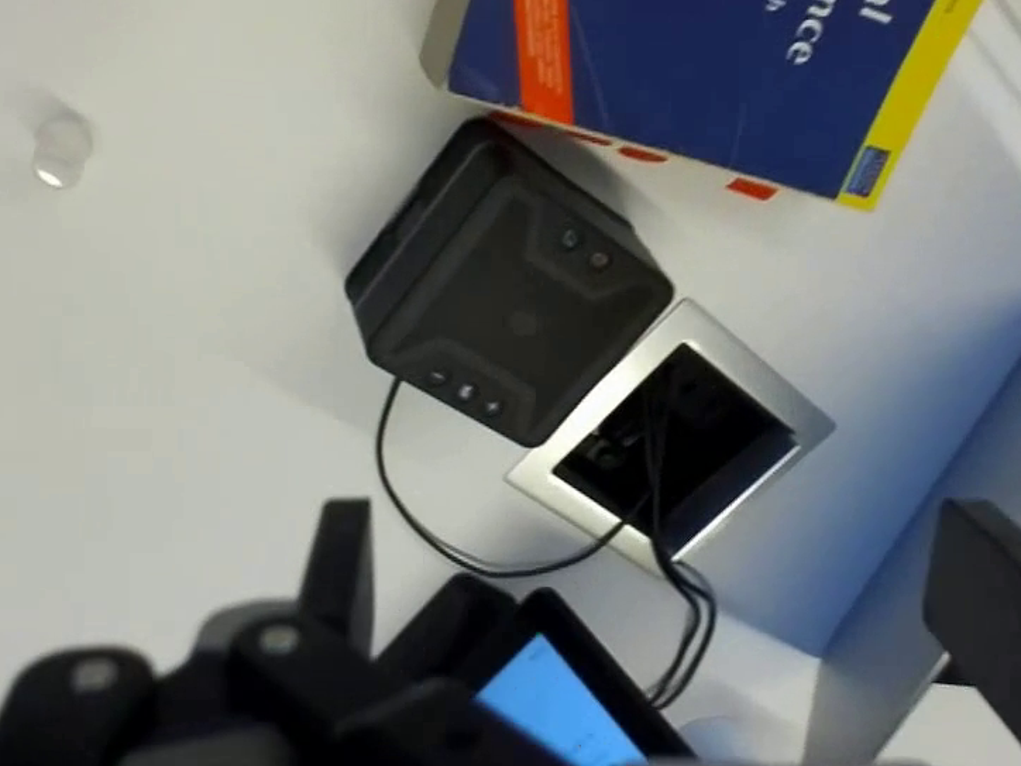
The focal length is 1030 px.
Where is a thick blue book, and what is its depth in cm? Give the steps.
Pixel: (731, 38)
Endpoints: (423, 59), (948, 59)
Span in the image = 948 − 423 = 525 px
Physical span ≈ 25.6 cm
Depth = focal length × physical span / span in the image = 1030 × 25.6 / 525 = 50.2 cm
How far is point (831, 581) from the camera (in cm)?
76.7
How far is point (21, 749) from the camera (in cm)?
9.6
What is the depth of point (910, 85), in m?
0.508
